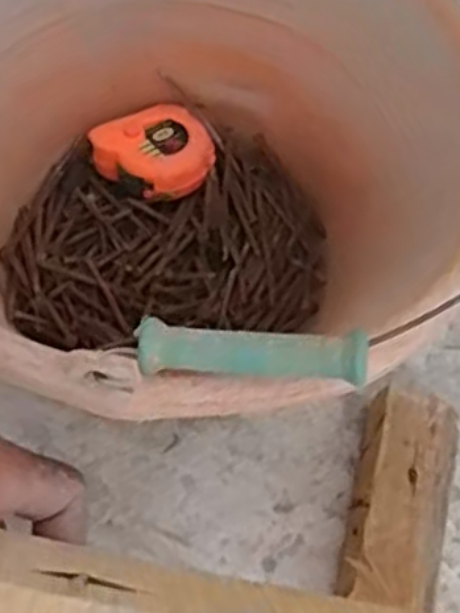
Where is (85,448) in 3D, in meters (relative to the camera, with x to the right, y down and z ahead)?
(-0.082, 0.080, 0.509)

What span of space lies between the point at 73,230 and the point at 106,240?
2.1 centimetres

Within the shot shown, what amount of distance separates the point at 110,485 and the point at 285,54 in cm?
25.7

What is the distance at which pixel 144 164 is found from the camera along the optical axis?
1.663 ft

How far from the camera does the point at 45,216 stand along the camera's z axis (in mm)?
520

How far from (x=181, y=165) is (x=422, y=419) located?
19.2cm

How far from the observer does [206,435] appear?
0.516m

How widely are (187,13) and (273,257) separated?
0.491 feet

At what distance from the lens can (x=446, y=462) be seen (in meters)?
0.495

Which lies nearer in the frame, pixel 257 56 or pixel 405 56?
pixel 405 56

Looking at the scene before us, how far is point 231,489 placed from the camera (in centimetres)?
51.0

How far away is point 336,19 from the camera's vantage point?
436 mm

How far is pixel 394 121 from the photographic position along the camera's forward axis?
454mm

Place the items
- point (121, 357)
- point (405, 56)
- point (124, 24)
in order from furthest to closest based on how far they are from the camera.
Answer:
point (124, 24), point (405, 56), point (121, 357)

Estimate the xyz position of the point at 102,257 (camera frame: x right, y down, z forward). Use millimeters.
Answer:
(-75, -29, 517)

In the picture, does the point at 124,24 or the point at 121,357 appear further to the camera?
the point at 124,24

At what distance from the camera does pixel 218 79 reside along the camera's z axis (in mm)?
516

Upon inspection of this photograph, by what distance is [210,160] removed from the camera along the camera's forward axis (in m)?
0.512

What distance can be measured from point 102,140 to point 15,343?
8.75 inches

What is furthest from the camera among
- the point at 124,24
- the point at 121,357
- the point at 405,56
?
the point at 124,24

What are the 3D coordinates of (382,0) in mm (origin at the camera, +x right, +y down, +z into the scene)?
(72, -144, 412)

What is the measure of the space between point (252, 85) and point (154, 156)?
0.234ft
